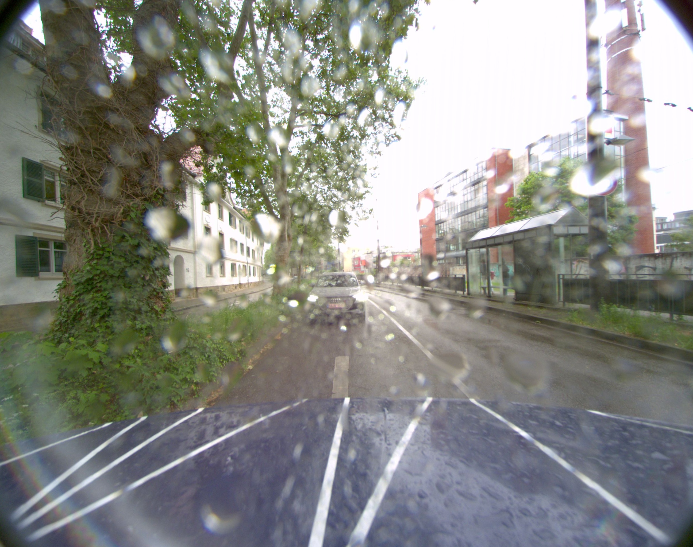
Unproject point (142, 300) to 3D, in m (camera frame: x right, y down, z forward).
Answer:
(-2.69, 0.31, 3.19)

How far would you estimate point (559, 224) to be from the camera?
7617 millimetres

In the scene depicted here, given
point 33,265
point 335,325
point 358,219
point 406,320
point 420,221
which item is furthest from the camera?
point 420,221

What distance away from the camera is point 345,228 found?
21.9 metres

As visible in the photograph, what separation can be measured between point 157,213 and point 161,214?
79 mm

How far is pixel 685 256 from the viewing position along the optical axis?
427 inches

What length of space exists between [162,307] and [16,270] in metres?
10.9

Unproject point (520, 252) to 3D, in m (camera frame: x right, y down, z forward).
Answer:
(6.21, -0.84, 8.77)

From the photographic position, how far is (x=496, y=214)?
108 ft

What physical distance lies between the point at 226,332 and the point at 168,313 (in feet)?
8.83

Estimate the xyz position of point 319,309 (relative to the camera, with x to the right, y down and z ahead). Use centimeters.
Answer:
(-84, 101, 728)

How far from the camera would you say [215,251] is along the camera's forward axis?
23682 mm

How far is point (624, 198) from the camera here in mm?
26870

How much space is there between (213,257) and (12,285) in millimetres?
14630

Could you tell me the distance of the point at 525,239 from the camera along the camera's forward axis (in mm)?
8517

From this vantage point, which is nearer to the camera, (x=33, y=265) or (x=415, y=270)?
(x=33, y=265)

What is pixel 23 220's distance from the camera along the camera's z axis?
9.03 metres

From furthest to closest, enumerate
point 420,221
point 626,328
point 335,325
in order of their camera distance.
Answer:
point 420,221 → point 335,325 → point 626,328

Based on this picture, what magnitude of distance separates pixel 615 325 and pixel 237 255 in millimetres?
32133

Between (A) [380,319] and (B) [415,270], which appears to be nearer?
(A) [380,319]

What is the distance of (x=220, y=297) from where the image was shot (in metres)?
20.4

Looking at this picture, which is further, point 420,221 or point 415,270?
point 420,221

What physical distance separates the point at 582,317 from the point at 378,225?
923 inches
